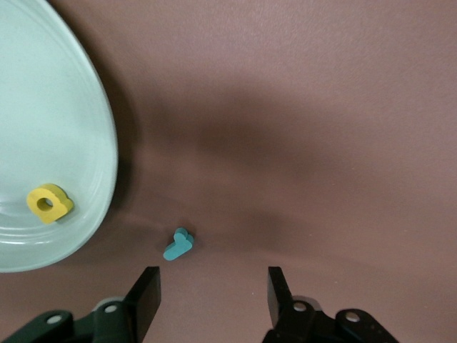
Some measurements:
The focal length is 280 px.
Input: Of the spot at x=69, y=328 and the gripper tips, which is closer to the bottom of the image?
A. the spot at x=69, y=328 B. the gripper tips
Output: A
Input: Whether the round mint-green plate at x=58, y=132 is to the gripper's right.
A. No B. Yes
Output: A
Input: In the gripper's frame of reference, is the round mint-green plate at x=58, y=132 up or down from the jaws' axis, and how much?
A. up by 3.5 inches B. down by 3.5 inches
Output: A
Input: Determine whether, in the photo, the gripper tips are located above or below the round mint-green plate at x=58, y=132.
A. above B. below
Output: B
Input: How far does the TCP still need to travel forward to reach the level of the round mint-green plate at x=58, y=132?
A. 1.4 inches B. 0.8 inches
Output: B
